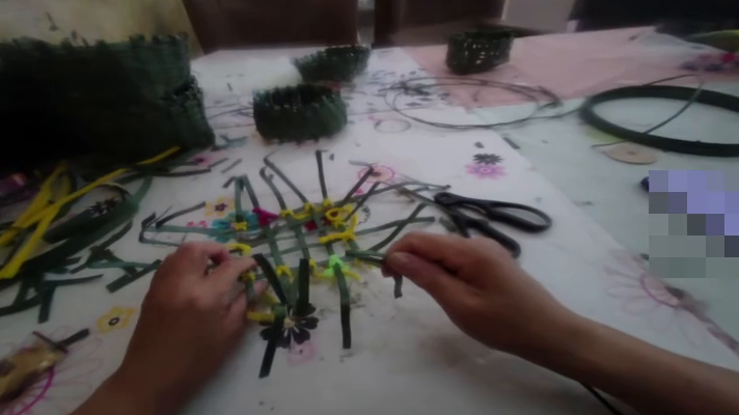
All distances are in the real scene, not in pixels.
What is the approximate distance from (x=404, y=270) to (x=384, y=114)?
0.481 meters

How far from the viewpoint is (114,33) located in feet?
3.052

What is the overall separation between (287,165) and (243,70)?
63.1 cm

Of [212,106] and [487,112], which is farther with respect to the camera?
[212,106]

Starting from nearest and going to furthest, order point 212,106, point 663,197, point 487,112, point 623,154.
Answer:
point 663,197, point 623,154, point 487,112, point 212,106

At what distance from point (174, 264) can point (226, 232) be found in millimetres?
137

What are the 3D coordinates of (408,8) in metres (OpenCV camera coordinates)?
(0.179, -1.194, 1.322)

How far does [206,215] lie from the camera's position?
40.9 centimetres

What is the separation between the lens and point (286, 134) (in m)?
0.519

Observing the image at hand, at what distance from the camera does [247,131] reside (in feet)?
1.941

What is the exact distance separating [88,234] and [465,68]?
33.52 inches

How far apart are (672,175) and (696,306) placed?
0.207 meters

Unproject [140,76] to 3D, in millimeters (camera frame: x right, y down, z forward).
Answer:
(-283, -214, 358)

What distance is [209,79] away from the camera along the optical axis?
839 mm

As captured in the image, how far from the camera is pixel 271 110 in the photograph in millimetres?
483

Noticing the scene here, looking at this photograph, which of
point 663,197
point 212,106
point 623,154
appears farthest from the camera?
point 212,106

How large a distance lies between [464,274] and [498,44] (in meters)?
0.776

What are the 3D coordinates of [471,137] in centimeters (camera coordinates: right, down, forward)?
(16.8, -15.4, 52.8)

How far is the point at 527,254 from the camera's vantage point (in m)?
0.339

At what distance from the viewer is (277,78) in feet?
2.631

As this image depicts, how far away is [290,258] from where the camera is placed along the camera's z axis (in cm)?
33.1

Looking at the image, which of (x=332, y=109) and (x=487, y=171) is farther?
(x=332, y=109)

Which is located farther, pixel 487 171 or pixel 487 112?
pixel 487 112
